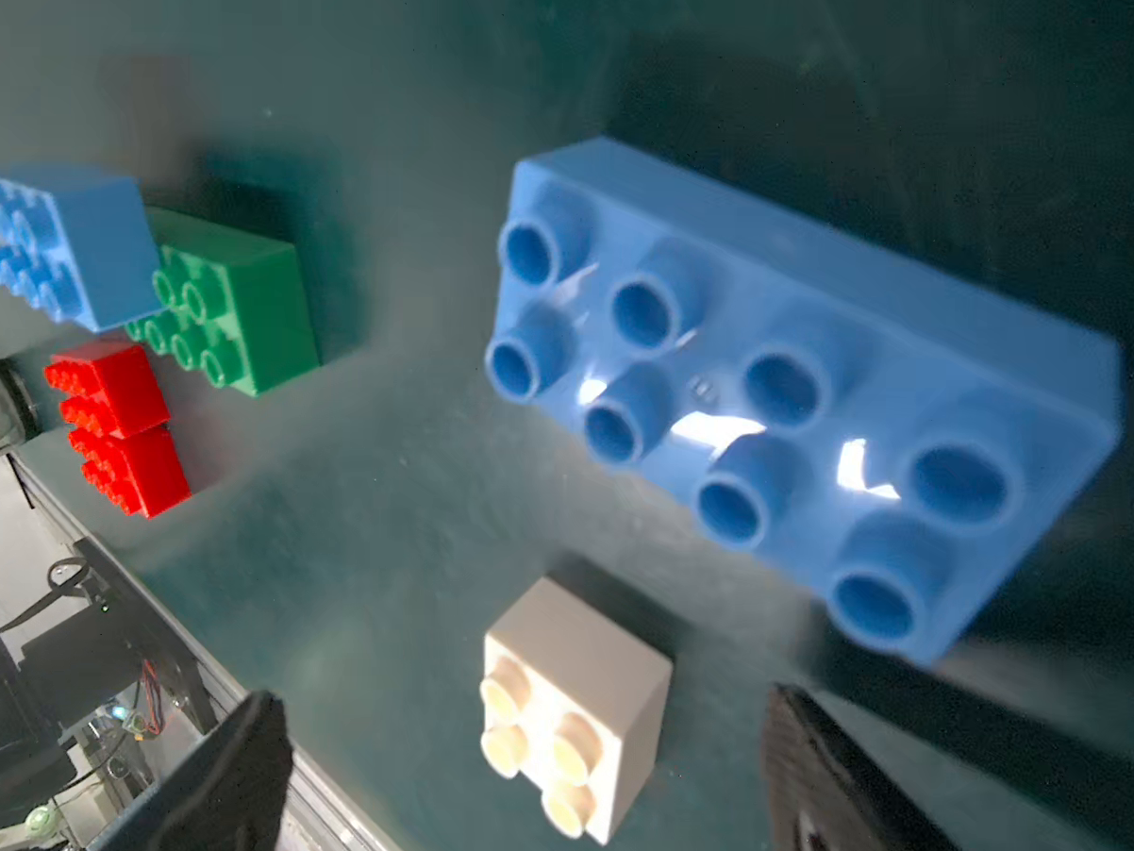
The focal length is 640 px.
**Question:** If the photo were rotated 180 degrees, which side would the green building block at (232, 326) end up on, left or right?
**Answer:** right

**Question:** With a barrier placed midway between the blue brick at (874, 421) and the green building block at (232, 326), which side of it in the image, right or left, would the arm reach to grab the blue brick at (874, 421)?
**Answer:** right

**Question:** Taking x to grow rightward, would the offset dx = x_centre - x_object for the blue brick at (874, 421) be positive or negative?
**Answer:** negative

